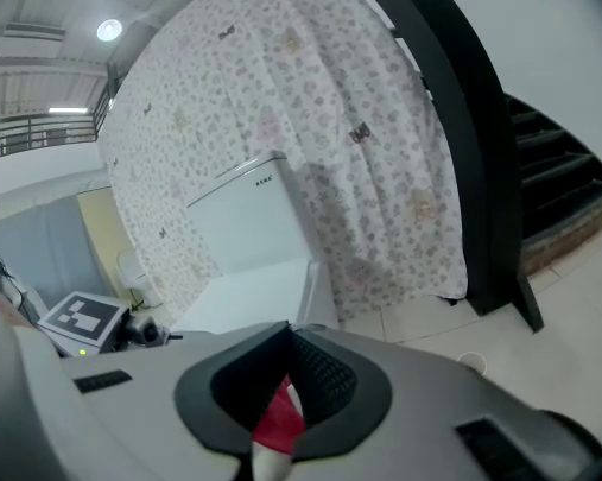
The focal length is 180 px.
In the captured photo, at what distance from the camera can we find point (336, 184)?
2.003 ft

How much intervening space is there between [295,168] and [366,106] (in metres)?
0.336

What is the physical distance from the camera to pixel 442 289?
2.087 feet

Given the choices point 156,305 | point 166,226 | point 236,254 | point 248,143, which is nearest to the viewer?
point 236,254

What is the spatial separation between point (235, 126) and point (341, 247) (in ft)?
2.095

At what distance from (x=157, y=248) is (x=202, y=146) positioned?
821 millimetres

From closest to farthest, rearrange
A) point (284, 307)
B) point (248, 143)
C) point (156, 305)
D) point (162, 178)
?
point (284, 307) → point (248, 143) → point (162, 178) → point (156, 305)

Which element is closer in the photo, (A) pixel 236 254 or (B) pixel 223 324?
(B) pixel 223 324

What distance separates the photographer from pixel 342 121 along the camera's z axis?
531 mm

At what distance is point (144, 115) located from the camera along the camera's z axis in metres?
0.674

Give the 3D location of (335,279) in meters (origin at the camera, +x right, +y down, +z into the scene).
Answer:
(0.140, 0.159, 0.715)

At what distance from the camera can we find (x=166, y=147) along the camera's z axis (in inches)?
28.16

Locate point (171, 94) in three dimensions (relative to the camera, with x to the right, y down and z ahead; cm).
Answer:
(-62.8, -72.1, 59.7)

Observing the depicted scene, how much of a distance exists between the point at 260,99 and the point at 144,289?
2509mm

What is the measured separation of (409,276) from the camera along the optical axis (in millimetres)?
698

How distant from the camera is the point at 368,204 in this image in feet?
2.025

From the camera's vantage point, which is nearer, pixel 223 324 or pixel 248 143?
pixel 223 324

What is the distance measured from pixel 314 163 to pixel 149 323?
0.621 meters

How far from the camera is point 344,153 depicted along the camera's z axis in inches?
22.39

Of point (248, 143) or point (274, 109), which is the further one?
point (248, 143)

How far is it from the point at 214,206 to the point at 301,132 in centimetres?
39.2

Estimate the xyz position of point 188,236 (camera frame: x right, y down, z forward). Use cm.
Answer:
(-62.9, -1.7, 89.3)

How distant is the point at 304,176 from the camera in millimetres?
622
